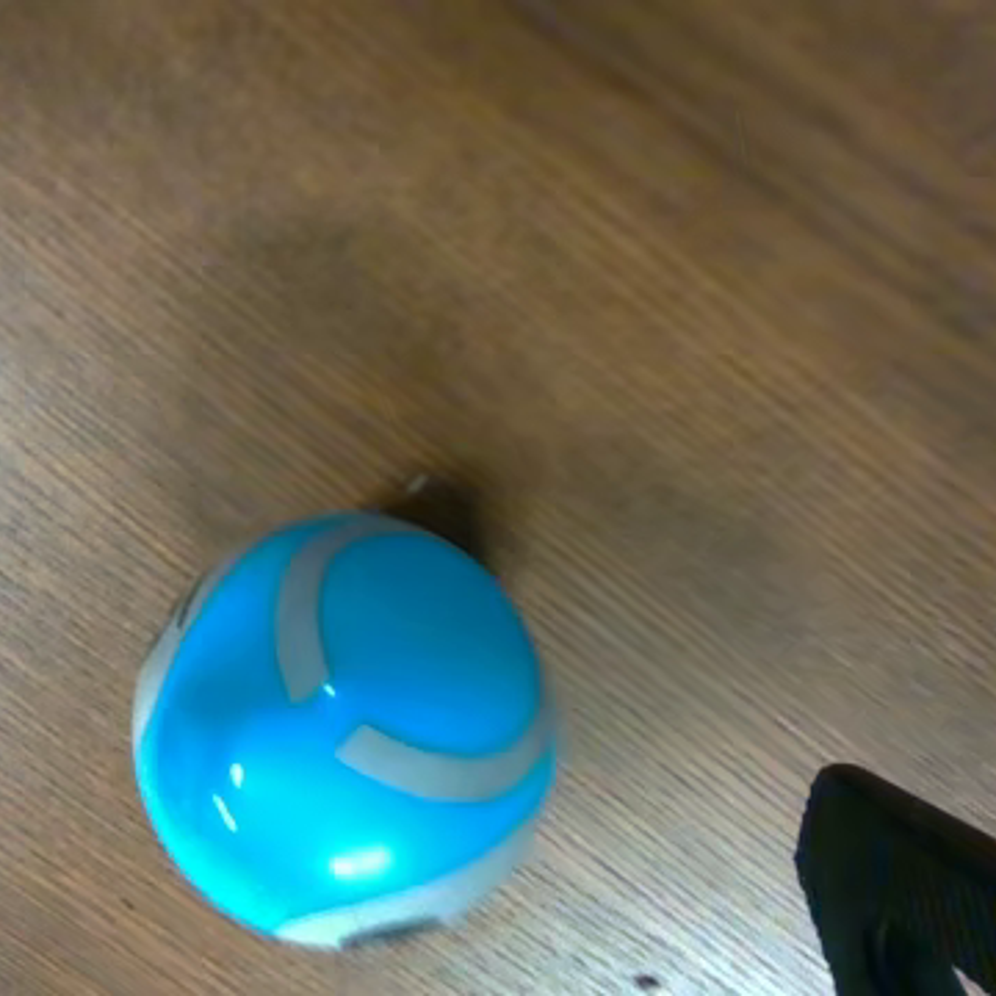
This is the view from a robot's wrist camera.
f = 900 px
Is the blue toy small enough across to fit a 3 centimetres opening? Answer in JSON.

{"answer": false}

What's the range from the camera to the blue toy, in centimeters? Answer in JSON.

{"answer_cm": 10.3}

